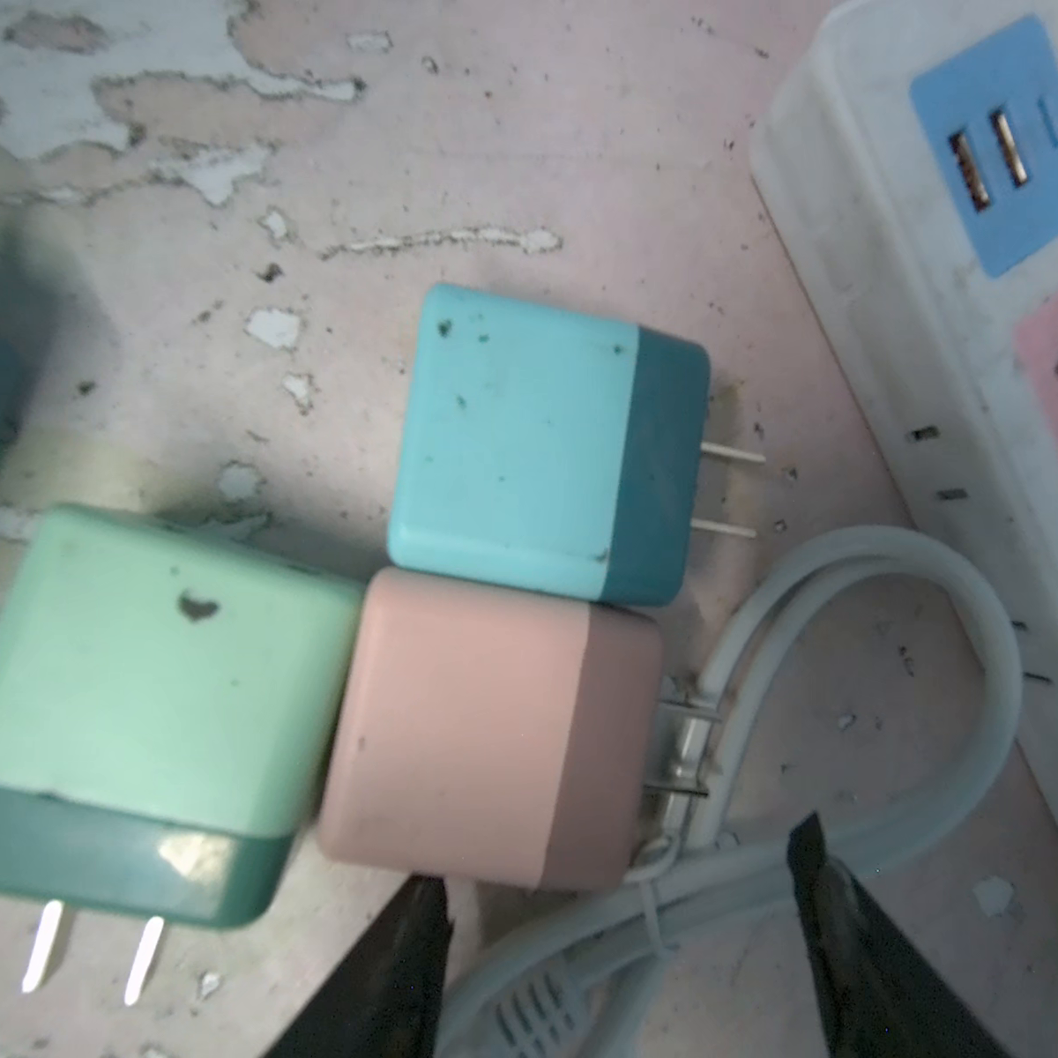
Question: Quick one: depth of the green plug located at column 142, row 696 in inches?
Answer: The camera is 3.0 in from the green plug located at column 142, row 696.

Question: The blue-teal plug located at column 546, row 438 width in inches?
Answer: 1.8 in

Question: In the real world, how wide is the pinkish-tan plug located at column 492, row 724 in inches?
Answer: It measures about 1.8 in.

Question: Can you measure the pinkish-tan plug located at column 492, row 724 to the blue-teal plug located at column 546, row 438 in inches?
Answer: Straight line: 1.6 in.

